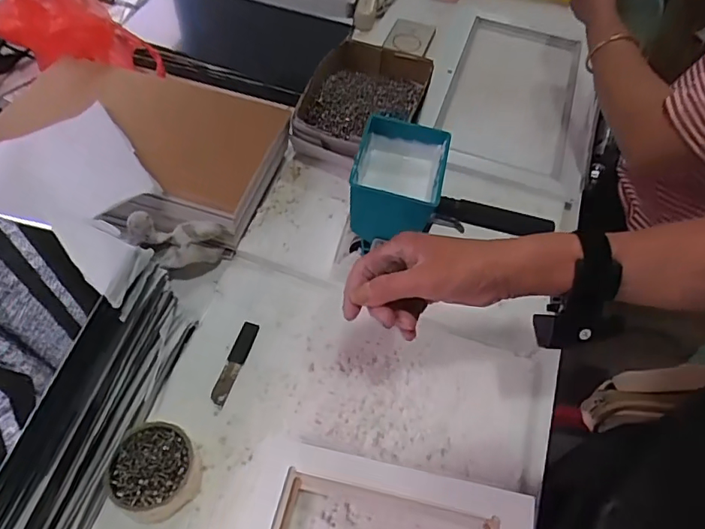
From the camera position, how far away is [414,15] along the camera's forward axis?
1.06 metres

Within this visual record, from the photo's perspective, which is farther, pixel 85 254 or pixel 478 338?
pixel 478 338

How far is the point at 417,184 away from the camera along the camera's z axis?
0.61 meters

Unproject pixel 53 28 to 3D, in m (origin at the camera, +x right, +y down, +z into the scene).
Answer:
(-0.470, -0.371, 0.815)

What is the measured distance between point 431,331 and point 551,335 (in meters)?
0.19

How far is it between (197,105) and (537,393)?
2.005 ft

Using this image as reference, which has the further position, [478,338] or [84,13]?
[84,13]

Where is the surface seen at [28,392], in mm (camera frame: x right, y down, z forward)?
(-883, 348, 1429)

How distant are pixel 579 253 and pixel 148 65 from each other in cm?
82.1

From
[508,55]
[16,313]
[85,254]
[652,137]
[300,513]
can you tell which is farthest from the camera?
[16,313]

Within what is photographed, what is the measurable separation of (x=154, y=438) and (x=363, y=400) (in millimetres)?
222

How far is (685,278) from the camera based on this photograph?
0.41 m

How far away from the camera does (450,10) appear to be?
3.486 feet

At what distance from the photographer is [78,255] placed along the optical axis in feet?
1.52

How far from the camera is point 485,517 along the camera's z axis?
19.06 inches

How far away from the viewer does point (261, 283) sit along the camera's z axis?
0.69 m

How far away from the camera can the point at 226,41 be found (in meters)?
1.17

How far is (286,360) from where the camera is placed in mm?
616

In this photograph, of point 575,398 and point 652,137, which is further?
point 652,137

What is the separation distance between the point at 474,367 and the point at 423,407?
0.08 metres

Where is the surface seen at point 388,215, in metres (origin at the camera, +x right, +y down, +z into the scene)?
(0.038, -0.051, 0.551)

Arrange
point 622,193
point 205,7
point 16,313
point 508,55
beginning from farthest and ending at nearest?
1. point 16,313
2. point 205,7
3. point 508,55
4. point 622,193

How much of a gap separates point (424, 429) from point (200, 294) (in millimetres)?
320
